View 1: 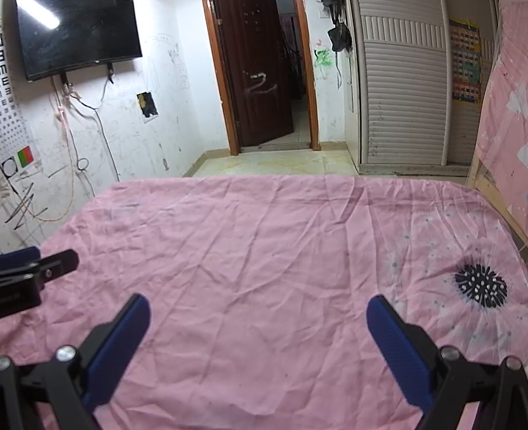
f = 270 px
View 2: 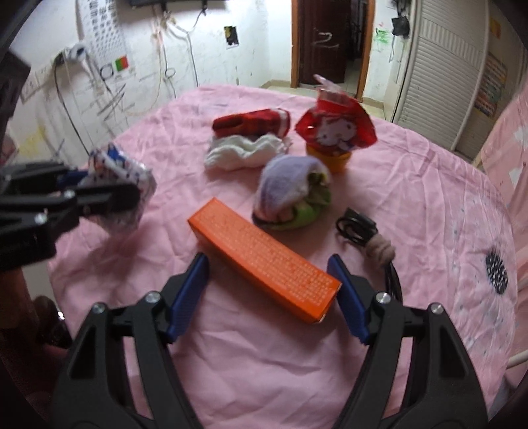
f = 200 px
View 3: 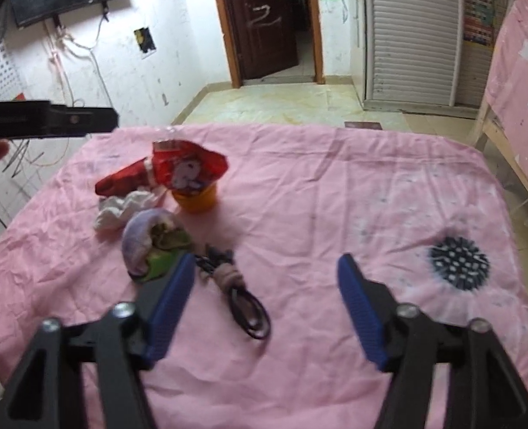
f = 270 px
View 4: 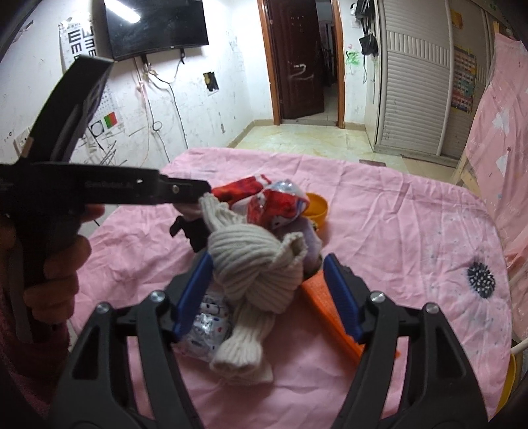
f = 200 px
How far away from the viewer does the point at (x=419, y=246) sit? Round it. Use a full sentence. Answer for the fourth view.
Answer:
The point at (x=419, y=246) has a depth from the camera of 0.16 metres.
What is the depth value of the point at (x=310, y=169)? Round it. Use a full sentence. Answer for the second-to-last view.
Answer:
The point at (x=310, y=169) sits 0.24 metres from the camera.
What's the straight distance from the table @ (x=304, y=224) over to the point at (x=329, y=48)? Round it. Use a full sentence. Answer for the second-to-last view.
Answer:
The direct distance between the table @ (x=304, y=224) and the point at (x=329, y=48) works out to 2.42 metres.
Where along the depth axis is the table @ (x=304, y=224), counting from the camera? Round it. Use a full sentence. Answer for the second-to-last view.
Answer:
Measured from the camera, the table @ (x=304, y=224) is 0.20 metres away.
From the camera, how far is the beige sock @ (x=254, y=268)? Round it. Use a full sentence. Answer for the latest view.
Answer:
The beige sock @ (x=254, y=268) sits 0.11 metres from the camera.
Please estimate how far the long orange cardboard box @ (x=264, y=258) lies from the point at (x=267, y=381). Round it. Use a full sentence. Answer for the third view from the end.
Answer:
The Euclidean distance from the long orange cardboard box @ (x=264, y=258) to the point at (x=267, y=381) measures 0.07 metres.
